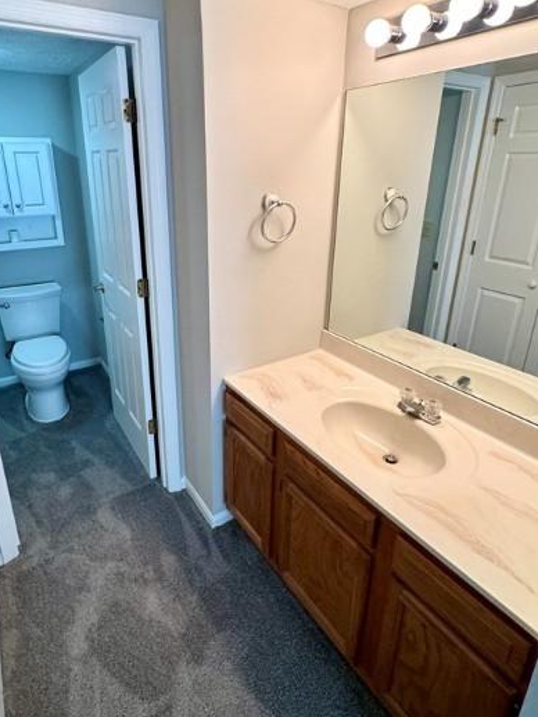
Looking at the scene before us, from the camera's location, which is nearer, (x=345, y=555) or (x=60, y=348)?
(x=345, y=555)

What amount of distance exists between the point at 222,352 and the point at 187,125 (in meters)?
0.89

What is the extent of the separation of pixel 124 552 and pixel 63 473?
0.67 metres

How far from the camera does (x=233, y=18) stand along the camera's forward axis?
4.28 ft

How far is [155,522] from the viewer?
2.12m

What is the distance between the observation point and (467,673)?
113 cm

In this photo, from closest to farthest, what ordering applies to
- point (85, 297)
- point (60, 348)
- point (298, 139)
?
1. point (298, 139)
2. point (60, 348)
3. point (85, 297)

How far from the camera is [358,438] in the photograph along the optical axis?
67.5 inches

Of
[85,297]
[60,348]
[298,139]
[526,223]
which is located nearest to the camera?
[526,223]

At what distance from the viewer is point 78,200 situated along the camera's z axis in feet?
9.74

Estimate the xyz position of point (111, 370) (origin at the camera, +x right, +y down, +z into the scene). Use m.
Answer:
(-1.02, 0.07, 2.67)

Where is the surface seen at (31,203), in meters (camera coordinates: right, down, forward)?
(-1.61, -1.05, 2.62)

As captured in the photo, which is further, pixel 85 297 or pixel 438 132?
pixel 85 297

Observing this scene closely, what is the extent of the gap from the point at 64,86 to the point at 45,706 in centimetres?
327

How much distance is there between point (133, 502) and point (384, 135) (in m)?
2.06

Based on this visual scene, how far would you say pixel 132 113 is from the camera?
161 cm

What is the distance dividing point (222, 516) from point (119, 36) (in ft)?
6.83

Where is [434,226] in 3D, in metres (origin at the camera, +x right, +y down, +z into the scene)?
(0.60, -0.50, 1.60)

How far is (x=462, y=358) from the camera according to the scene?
159cm

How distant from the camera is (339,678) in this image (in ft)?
5.24

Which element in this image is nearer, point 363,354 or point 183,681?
point 183,681

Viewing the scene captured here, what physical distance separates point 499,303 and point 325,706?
1.41 metres

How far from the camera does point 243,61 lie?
138cm
